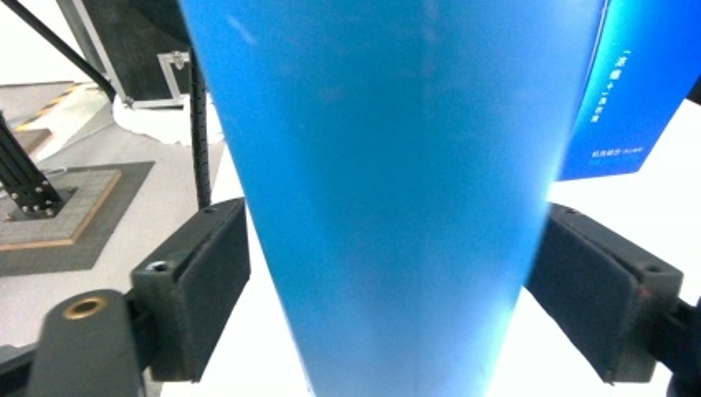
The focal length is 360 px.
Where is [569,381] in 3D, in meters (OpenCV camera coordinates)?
(0.116, 0.097, 0.189)

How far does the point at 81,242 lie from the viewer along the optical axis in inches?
46.53

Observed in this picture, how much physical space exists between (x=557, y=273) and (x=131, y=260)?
1276 mm

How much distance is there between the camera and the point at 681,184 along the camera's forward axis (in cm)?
30.8

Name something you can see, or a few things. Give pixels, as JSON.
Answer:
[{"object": "bottle", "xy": [397, 191]}]

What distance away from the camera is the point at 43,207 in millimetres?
1252

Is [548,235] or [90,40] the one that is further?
[90,40]

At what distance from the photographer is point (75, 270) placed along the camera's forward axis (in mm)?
1091

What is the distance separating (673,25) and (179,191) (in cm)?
143.2

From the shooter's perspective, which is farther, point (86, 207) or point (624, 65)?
point (86, 207)

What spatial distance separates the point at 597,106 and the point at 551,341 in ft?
0.60

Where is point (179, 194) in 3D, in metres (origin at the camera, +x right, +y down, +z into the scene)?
(-0.645, -0.014, 1.356)

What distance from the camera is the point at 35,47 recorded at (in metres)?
2.02

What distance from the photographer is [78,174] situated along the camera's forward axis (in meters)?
1.44

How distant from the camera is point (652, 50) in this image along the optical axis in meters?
0.25

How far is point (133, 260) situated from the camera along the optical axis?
1.11m

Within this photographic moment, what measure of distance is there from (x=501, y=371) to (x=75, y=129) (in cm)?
212.5

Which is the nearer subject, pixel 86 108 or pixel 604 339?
pixel 604 339
